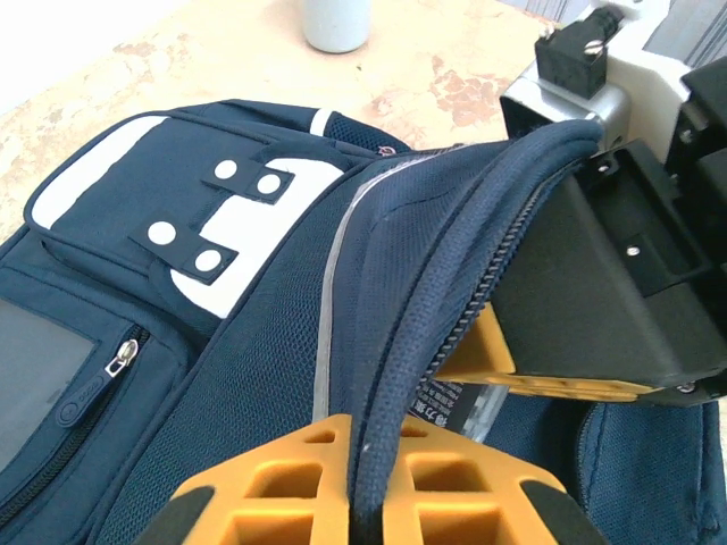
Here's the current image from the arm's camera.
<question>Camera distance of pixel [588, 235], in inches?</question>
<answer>4.0in</answer>
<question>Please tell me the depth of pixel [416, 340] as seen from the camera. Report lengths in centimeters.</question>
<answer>6.6cm</answer>
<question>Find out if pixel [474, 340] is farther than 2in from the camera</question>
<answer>yes</answer>
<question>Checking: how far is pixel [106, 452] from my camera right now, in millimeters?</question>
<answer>211mm</answer>
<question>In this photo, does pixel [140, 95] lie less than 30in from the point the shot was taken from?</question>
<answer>yes</answer>
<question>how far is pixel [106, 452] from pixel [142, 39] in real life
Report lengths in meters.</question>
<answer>0.468m</answer>
